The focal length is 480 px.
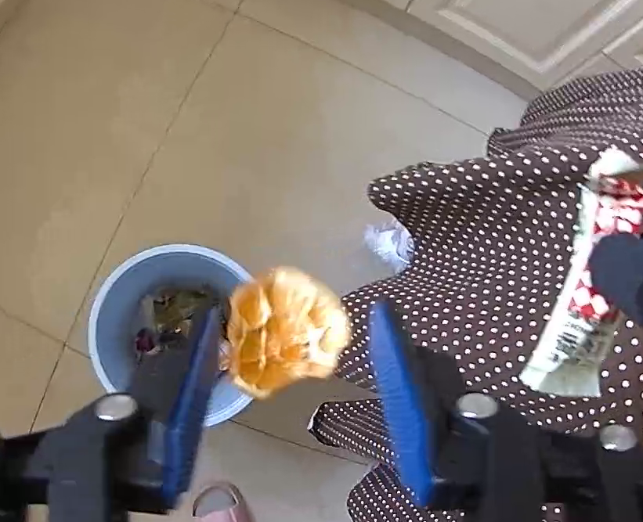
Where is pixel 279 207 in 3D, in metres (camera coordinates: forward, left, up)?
(0.920, 0.081, 0.102)

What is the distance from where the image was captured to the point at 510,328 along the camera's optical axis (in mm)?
342

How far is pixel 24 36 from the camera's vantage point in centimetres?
81.8

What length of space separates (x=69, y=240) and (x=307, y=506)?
0.68m

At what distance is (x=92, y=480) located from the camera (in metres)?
0.06

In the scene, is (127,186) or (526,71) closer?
(127,186)

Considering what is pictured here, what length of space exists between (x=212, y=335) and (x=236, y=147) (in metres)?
0.85

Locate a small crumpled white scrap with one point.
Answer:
[386, 241]

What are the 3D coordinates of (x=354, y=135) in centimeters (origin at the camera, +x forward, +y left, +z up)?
(98.7, -7.1, 26.1)

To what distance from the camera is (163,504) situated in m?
0.07

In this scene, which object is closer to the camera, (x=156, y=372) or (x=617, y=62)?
(x=156, y=372)

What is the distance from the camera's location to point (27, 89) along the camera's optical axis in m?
0.81

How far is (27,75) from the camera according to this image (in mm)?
814

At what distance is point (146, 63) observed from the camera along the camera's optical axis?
889mm

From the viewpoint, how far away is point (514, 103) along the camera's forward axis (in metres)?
1.13

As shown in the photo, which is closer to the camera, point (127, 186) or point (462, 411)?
point (462, 411)

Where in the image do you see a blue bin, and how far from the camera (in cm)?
[108, 320], 62.5 cm

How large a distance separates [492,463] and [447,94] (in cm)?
111.9

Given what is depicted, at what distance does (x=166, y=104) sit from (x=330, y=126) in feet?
1.12
